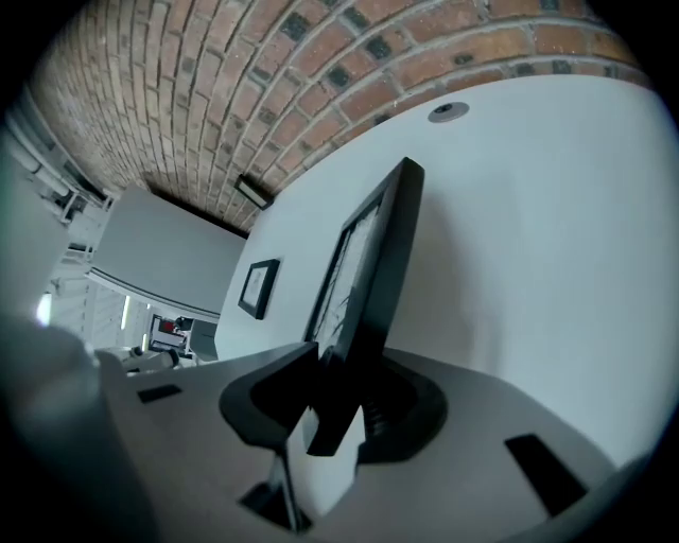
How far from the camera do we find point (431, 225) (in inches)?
4.75

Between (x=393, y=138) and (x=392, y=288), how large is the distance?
25.1 centimetres

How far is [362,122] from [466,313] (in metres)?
0.368

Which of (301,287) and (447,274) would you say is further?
(301,287)

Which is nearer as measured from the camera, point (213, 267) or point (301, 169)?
point (301, 169)

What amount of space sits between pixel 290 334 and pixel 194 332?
5.034 ft

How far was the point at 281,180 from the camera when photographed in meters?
0.480

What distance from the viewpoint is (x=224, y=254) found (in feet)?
2.786

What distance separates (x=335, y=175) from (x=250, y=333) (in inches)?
13.81

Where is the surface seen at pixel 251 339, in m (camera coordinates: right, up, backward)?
(-0.166, -0.140, -0.274)

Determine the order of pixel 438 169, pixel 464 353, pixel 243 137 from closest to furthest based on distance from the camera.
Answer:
1. pixel 464 353
2. pixel 438 169
3. pixel 243 137

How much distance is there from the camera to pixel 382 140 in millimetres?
215

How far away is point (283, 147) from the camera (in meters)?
0.351

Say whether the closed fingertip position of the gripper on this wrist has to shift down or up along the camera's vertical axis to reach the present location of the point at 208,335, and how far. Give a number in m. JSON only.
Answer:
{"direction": "down", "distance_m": 0.551}

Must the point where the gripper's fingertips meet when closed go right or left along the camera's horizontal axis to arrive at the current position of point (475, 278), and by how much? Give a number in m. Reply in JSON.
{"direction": "right", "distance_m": 0.098}

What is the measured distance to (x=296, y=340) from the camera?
0.600 ft

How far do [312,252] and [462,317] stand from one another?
0.628 feet

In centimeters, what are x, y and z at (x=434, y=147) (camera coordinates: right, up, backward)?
(11.0, 13.6, -14.1)

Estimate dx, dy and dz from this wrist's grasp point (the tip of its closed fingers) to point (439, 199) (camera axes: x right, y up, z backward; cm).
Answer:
(9.7, 11.3, -1.5)

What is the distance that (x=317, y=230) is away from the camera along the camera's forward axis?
0.790 ft

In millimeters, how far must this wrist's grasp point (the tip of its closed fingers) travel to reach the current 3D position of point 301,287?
119

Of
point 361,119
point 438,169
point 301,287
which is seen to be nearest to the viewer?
point 438,169

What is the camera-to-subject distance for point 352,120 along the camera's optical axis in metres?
0.256

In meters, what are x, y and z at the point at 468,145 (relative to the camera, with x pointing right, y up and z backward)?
(0.133, 0.124, -0.112)

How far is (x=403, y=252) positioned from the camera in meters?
0.073

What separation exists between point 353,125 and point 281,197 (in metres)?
0.314

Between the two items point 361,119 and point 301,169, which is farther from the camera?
point 301,169
